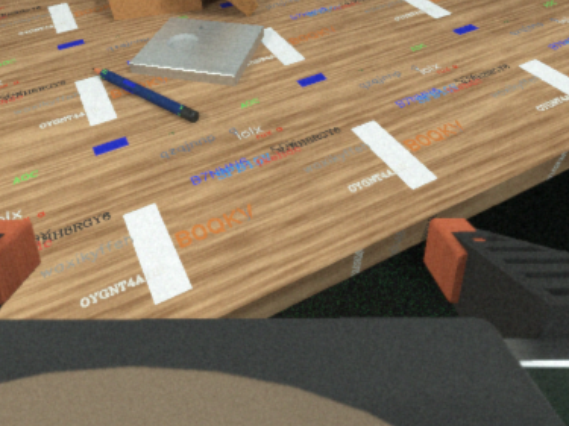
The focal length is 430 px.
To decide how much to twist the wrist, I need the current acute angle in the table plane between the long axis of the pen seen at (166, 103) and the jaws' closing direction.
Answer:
37 deg.
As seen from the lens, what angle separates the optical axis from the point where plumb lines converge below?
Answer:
40 deg.
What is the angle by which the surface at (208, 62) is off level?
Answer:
0 deg.
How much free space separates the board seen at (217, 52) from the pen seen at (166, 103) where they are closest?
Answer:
14 mm.
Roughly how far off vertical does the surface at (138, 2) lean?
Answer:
0 deg.
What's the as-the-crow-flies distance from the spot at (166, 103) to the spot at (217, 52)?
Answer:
79 mm.
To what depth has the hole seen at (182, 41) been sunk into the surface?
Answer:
5 mm.
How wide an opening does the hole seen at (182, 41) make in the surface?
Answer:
29 mm.
